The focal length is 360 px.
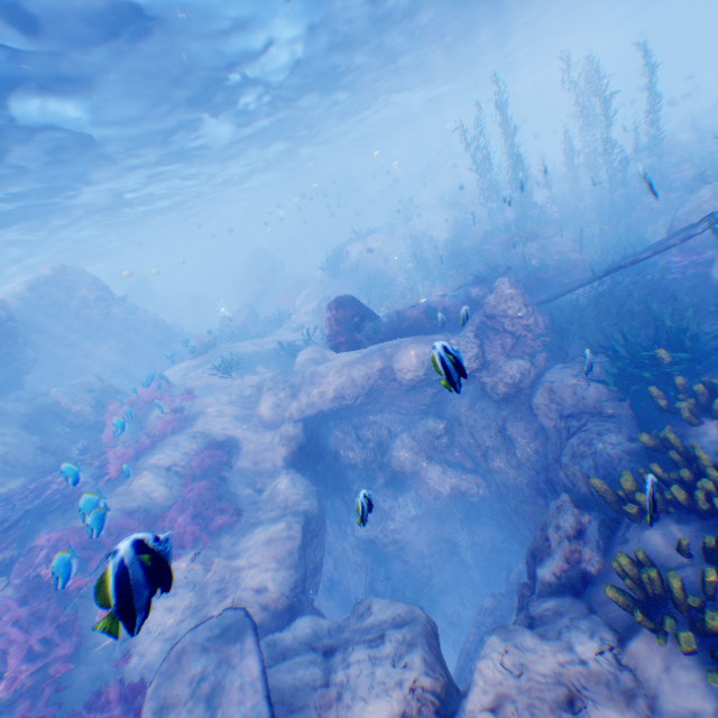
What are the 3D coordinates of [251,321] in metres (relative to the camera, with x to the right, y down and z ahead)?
(-8.41, -2.95, 28.17)

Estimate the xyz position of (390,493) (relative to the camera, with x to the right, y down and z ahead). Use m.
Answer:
(1.25, 5.23, 14.00)

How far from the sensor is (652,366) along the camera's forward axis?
7613 millimetres

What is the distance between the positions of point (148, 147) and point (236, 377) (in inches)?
517

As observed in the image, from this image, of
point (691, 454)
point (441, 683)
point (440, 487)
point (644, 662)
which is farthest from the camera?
point (440, 487)

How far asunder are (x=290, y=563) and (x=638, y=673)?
695 centimetres

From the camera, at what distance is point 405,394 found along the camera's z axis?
14.0m

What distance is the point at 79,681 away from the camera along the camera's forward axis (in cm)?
730

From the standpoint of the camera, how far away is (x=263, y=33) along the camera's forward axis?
13.4 metres

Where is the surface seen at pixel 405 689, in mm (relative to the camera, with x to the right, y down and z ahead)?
(621, 4404, 4785)

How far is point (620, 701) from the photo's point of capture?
372cm

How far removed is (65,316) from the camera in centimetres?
2109

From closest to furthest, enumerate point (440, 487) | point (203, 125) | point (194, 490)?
point (194, 490)
point (440, 487)
point (203, 125)

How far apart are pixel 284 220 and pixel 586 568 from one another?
34501mm

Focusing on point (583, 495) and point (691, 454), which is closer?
point (691, 454)

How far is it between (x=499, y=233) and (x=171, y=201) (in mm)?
28439

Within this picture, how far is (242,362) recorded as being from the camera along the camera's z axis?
18.3 metres

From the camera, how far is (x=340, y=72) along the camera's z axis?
20656mm

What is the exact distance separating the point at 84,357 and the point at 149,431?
12.1 metres

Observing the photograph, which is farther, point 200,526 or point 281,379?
point 281,379

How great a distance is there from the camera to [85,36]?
9.84m

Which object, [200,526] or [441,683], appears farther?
[200,526]

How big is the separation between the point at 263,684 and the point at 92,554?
6.68 m
